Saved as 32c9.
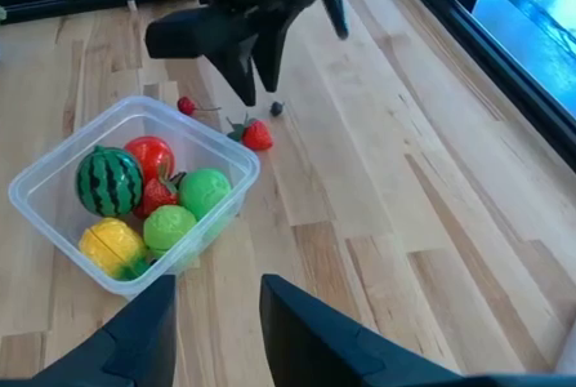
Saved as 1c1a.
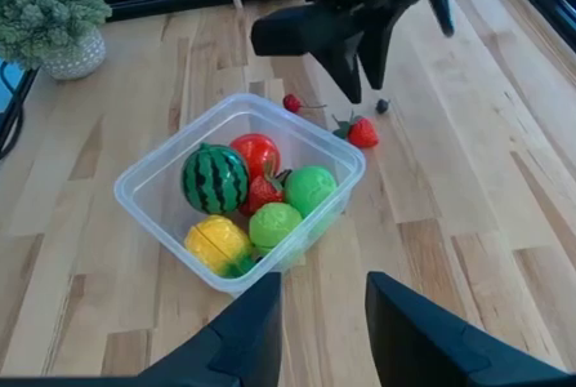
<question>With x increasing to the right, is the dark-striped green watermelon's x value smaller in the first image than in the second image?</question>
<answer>yes</answer>
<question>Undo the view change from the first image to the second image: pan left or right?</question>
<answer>right</answer>
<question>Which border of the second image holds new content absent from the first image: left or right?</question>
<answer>left</answer>
